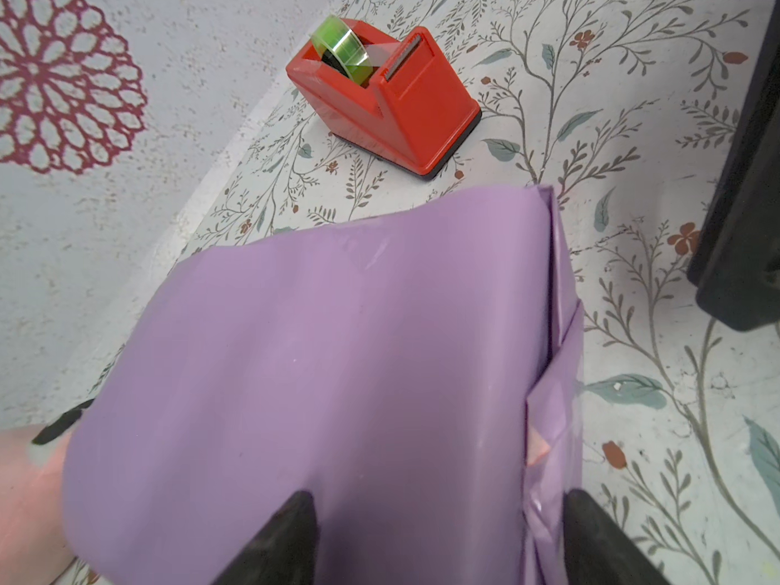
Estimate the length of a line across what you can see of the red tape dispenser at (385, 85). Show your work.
Physical span ≈ 12.4 cm
Endpoints: (317, 29), (458, 146)
Apparent span = sqrt((458 - 317)^2 + (146 - 29)^2) = 183 px
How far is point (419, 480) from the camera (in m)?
0.088
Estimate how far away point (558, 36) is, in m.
0.262
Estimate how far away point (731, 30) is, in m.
0.196
